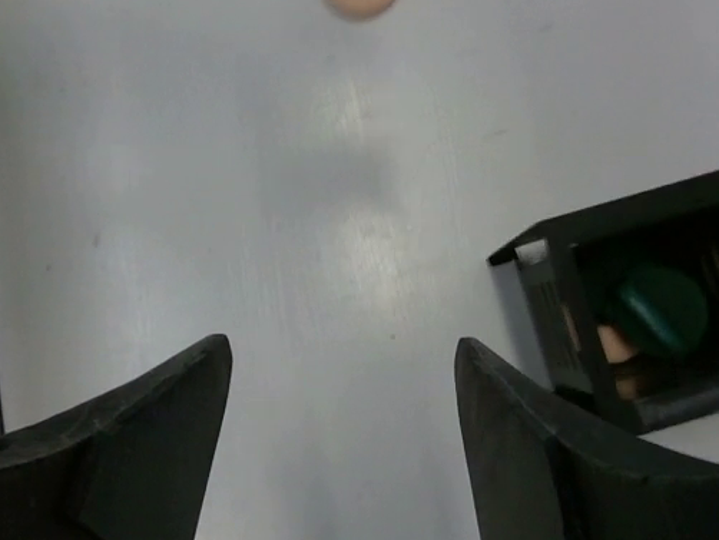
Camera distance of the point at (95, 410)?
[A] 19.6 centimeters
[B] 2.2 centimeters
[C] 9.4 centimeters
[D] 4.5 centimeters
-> C
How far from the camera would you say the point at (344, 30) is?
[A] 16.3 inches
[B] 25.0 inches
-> A
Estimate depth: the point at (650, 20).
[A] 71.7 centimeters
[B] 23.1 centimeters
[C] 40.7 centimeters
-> C
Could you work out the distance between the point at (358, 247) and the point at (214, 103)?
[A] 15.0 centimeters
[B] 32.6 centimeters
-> A
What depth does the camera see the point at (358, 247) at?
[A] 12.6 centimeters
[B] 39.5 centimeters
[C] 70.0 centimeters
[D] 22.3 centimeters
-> B
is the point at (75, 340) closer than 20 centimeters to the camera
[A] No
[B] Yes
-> A
